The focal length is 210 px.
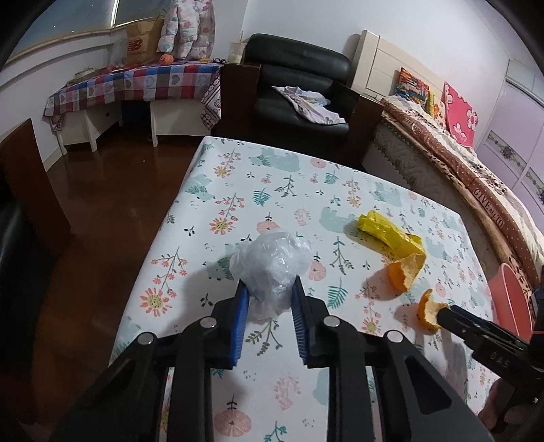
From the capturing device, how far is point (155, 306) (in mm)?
123

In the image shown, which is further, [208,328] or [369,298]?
[369,298]

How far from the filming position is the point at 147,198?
84.0cm

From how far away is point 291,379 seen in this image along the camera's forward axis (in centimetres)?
11.6

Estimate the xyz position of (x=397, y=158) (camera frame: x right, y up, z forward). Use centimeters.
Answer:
(66.6, 38.1, 91.2)

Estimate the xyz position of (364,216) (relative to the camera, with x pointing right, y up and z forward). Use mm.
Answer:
(110, 17, 227)

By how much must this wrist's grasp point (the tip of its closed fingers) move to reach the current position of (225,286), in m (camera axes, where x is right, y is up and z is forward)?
(-0.034, -0.007, 0.022)

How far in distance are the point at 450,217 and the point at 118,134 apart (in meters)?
1.913

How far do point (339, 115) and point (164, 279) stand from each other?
128.6 centimetres

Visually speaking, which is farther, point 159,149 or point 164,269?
point 159,149

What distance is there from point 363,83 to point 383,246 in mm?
1706

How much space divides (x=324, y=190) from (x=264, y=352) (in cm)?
20.3

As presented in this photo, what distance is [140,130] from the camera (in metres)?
1.247

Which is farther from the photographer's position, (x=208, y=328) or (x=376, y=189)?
(x=376, y=189)

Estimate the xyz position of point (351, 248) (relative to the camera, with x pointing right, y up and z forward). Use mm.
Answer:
(84, -18, 207)

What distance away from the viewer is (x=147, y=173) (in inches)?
37.23

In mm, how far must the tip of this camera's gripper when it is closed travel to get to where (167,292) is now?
75

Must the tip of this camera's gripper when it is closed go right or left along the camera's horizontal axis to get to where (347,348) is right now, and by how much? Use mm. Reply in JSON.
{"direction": "right", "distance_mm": 27}

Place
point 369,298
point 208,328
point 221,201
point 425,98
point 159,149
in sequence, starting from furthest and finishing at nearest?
1. point 425,98
2. point 159,149
3. point 221,201
4. point 369,298
5. point 208,328

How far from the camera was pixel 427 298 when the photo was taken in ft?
0.495

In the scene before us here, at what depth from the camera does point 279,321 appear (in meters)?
0.144

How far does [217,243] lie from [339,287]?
0.114 m

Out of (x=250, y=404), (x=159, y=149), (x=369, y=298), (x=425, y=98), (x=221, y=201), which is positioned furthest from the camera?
(x=425, y=98)

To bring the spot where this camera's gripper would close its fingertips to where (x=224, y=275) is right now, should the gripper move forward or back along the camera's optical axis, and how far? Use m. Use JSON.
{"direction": "forward", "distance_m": 0.028}

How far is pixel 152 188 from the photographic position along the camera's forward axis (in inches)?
34.81

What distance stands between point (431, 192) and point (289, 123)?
761mm

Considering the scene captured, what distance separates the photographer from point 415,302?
0.578 ft
